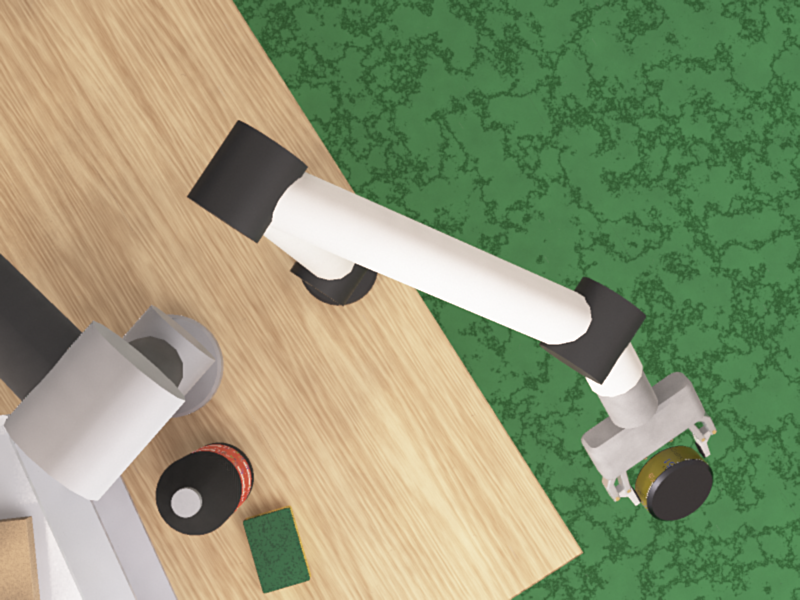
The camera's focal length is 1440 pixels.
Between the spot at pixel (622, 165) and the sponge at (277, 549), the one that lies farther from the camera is the spot at pixel (622, 165).
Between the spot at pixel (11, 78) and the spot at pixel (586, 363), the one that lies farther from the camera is the spot at pixel (11, 78).
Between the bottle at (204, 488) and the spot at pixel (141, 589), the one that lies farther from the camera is the spot at pixel (141, 589).
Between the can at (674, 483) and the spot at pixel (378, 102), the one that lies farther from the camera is the spot at pixel (378, 102).
